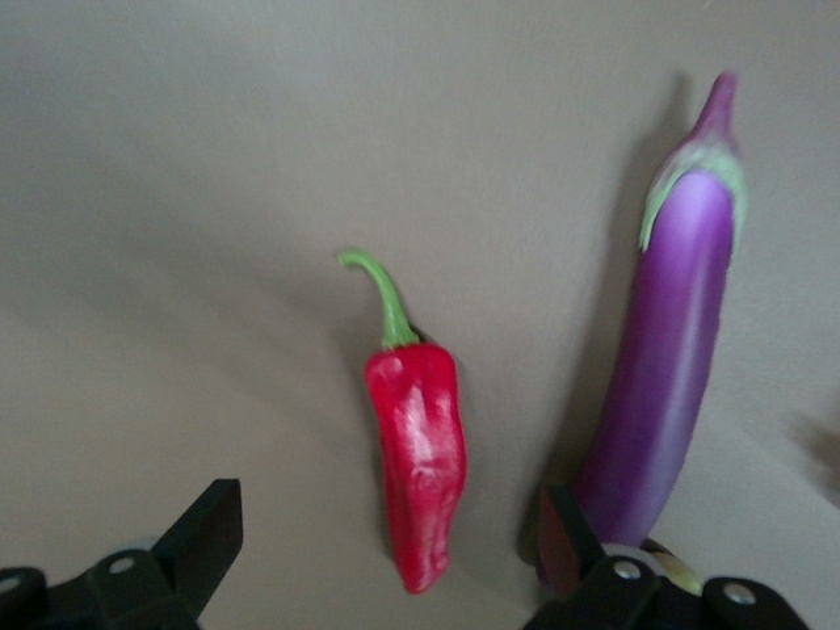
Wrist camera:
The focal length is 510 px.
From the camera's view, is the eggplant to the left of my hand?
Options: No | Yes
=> No
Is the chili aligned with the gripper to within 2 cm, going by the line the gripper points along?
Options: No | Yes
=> Yes
